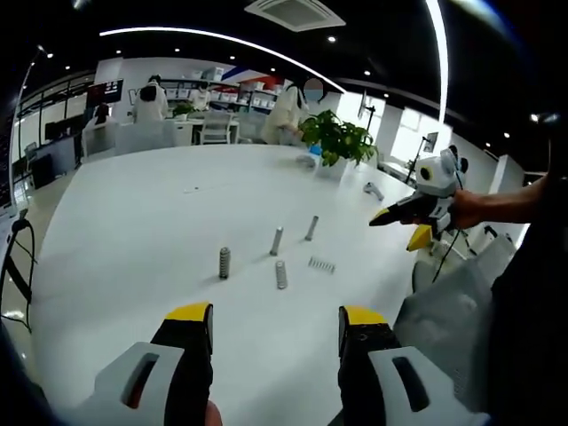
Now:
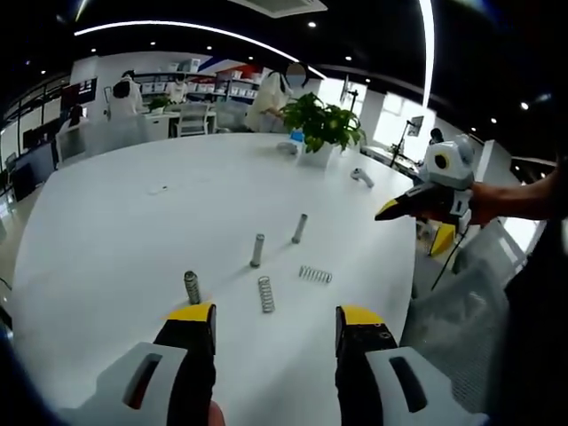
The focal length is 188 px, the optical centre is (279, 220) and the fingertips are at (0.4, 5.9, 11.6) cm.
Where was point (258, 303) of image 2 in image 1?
[274, 281]
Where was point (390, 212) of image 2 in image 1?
[382, 219]
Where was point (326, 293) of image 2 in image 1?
[330, 280]
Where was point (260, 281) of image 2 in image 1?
[277, 265]
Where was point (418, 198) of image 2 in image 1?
[408, 207]
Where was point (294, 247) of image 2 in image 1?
[306, 243]
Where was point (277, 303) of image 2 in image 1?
[290, 281]
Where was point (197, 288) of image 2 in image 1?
[228, 263]
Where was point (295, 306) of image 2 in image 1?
[304, 287]
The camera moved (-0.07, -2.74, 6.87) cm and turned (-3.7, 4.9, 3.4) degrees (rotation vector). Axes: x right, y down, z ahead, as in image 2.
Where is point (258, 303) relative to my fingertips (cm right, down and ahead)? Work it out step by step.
Match in image 1: (274, 281)
Lens distortion: too large to triangulate
Depth ≈ 22.8 cm
Right of the camera ≈ -2.7 cm
Down from the camera ≈ 10.7 cm
From the fingertips = (right, down, depth) - fingertips = (-2.7, 10.7, 22.8) - (0.4, 5.9, 11.6) = (-3.1, 4.8, 11.2) cm
Between the fingers? no
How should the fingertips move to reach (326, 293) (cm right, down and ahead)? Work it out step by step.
Match in image 1: (330, 280)
Lens distortion: small
With the camera's turn undone = (330, 280) rotated by (3.7, -4.9, -3.4) degrees = (315, 263)
Disparity in y = 263 - 293 = -30 px
Pixels from centre = 263 - 220 = 43 px
Depth = (focal length × move down - pixels from centre × move ahead) / disparity = (188 × (-2.74) - 43 × 6.87) / (-30) = (-515.12 - 295.41) / (-30) = -810.53 / (-30) = 27.0 cm
Right of the camera ≈ 7.3 cm
Down from the camera ≈ 11.3 cm
From the fingertips = (right, down, depth) - fingertips = (7.3, 11.3, 27.0) - (0.4, 5.9, 11.6) = (6.9, 5.4, 15.4) cm
Between the fingers? no
